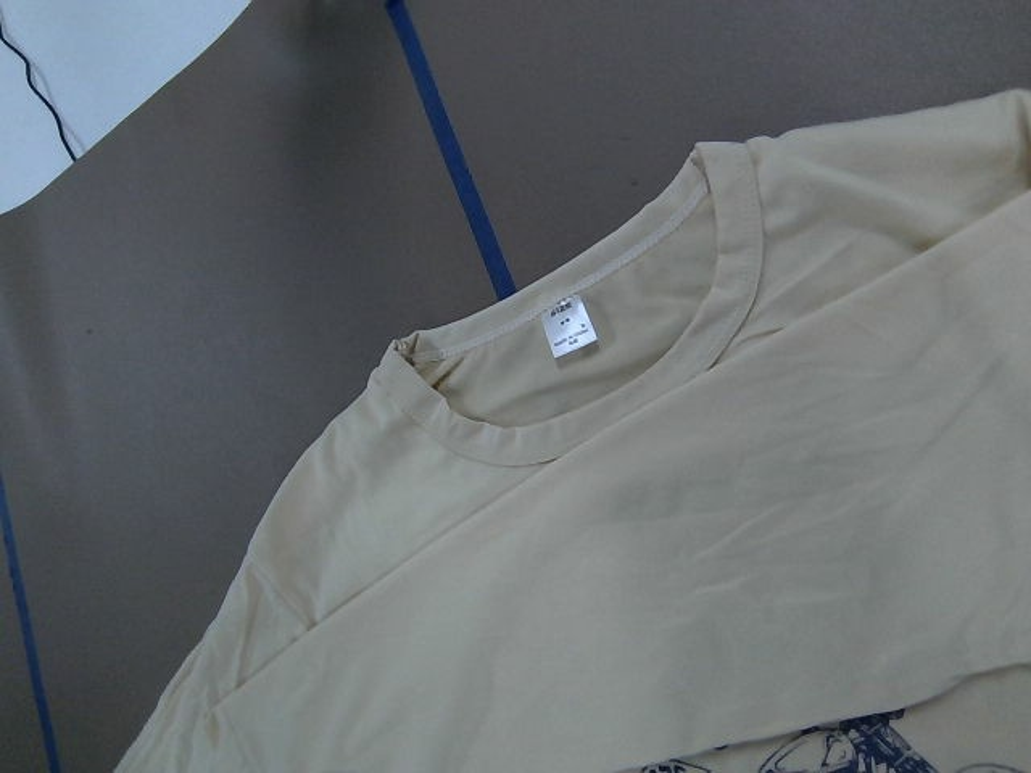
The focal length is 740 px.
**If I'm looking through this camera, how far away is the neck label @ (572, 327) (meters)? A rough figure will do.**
It's 0.33 meters away.

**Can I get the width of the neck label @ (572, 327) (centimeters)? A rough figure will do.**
2 centimeters or so.

